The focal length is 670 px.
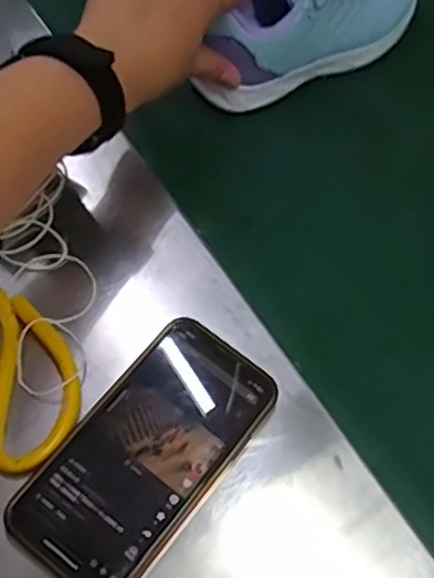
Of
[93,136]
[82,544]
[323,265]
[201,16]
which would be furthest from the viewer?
[323,265]

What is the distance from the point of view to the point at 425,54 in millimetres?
525

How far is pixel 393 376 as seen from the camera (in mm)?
474

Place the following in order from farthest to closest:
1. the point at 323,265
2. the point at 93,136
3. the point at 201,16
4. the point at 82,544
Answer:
the point at 323,265, the point at 201,16, the point at 93,136, the point at 82,544

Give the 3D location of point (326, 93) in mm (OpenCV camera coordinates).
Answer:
(83, -147, 518)

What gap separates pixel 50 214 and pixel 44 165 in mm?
106

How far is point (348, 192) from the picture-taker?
1.619 ft

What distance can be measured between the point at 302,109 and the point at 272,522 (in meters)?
0.30

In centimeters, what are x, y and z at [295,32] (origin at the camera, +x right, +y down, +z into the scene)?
(5.5, -17.7, 48.0)

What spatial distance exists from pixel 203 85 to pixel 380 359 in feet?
0.77

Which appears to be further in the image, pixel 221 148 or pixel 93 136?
pixel 221 148

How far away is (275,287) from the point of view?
48.0cm

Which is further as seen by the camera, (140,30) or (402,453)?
(402,453)

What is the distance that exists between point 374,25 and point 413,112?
0.08 meters

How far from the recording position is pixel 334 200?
1.618 ft

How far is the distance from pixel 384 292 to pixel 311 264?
0.187 feet

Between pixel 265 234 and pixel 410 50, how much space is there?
7.58 inches

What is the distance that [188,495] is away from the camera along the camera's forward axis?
0.35 m

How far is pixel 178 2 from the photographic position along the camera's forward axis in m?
0.41

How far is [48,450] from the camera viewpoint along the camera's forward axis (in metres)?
0.36

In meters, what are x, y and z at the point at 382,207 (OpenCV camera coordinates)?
(0.120, -0.059, 0.490)

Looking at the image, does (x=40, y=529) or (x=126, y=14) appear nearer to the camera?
(x=40, y=529)

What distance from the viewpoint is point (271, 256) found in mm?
482
